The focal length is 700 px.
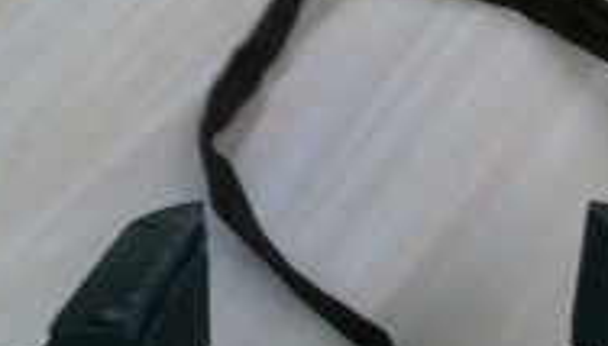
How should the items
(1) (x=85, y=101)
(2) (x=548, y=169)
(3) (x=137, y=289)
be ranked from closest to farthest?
(3) (x=137, y=289) < (2) (x=548, y=169) < (1) (x=85, y=101)

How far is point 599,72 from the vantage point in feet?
0.526

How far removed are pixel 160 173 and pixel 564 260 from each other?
3.62 inches

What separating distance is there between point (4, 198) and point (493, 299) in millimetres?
113

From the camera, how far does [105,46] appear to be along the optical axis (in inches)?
7.04

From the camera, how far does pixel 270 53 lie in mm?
172

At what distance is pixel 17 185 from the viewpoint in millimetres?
168

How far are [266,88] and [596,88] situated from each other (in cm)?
7.6

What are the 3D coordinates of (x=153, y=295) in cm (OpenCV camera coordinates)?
(-1.7, 1.4, 7.8)

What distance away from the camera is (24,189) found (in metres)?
0.167

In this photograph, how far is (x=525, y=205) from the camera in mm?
151

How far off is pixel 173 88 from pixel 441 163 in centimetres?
6.7

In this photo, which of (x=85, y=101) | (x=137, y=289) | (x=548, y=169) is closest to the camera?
(x=137, y=289)

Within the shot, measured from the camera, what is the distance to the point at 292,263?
152mm

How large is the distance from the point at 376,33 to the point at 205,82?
4.3 cm

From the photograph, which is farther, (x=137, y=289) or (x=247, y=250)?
(x=247, y=250)

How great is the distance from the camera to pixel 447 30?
16.9cm

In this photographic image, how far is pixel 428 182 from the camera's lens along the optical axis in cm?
15.6

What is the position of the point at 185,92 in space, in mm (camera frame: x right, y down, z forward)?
(-28, -19, 171)

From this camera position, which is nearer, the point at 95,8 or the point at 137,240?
the point at 137,240

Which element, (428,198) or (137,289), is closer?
(137,289)

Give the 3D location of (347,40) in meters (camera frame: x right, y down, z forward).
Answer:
(0.011, -0.032, 0.171)

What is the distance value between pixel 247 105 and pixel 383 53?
0.113 feet
